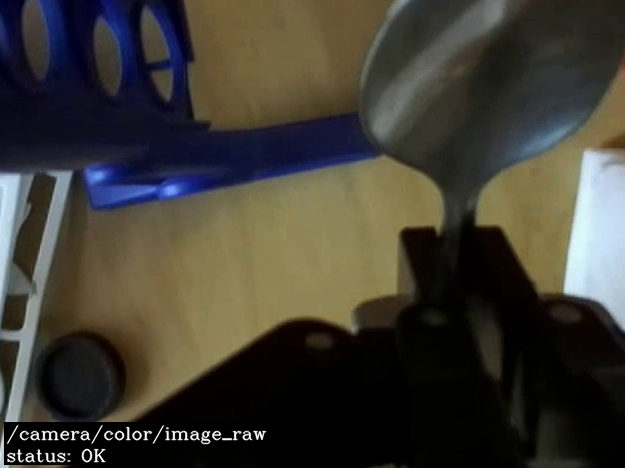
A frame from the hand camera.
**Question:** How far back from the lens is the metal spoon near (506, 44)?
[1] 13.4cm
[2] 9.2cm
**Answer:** 1

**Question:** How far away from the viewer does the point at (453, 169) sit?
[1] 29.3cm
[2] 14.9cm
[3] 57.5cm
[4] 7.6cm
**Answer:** 2

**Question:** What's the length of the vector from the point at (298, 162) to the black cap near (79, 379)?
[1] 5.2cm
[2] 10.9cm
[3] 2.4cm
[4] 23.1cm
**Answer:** 2

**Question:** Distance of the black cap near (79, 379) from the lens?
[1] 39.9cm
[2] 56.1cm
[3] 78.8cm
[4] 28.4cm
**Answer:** 4

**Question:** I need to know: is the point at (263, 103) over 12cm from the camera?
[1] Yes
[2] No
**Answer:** 1

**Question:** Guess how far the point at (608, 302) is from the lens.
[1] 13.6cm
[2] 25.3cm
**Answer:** 2

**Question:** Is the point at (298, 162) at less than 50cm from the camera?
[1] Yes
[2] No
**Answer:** 1

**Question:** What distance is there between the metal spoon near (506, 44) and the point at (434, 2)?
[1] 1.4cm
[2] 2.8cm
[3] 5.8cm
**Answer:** 1

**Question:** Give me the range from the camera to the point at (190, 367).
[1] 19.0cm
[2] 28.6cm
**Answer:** 2

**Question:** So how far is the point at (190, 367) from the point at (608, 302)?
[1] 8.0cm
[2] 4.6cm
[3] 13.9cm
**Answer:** 3

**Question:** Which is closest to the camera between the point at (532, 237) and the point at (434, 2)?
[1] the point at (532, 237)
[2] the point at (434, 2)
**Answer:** 2

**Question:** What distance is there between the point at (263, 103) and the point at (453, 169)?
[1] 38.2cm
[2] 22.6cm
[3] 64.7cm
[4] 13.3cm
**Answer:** 4

